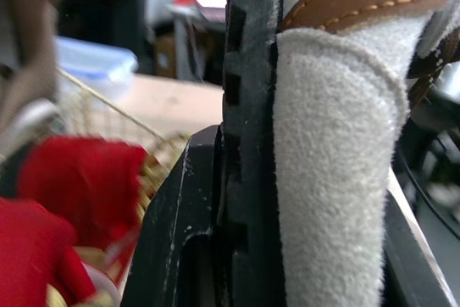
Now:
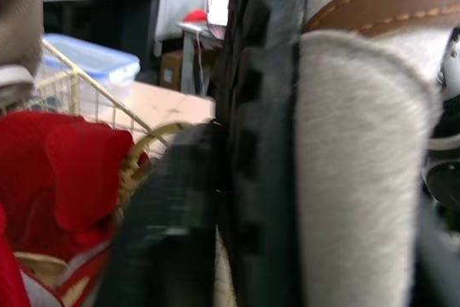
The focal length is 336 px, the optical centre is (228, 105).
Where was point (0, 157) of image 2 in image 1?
[45, 179]
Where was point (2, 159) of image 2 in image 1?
[47, 180]
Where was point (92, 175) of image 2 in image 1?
[118, 186]
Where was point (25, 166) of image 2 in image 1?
[66, 184]
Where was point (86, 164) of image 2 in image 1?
[113, 177]
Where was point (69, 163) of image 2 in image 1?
[99, 178]
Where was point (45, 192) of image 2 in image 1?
[84, 203]
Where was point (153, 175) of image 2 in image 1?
on the gripper
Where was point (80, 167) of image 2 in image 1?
[108, 180]
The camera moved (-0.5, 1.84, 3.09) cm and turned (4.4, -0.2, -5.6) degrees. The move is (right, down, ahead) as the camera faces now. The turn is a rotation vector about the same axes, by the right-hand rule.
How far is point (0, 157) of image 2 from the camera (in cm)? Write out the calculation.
Match in image 1: (45, 179)
Lens distortion: too large to triangulate
Depth ≈ 11.8 cm
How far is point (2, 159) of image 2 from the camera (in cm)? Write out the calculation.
Match in image 1: (47, 180)
Lens distortion: small
Without the rotation = (47, 180) rotated by (-4.4, 0.2, 5.6) degrees = (37, 189)
Disparity in x = 37 - 2 = 35 px
Pixels from centre = 37 - 228 = -191 px
Depth = (focal length × move right - pixels from centre × move ahead) / disparity = (336 × (-0.5) - (-191) × 3.09) / 35 = (-168 - (-590.19)) / 35 = 422.19 / 35 = 12.1 cm
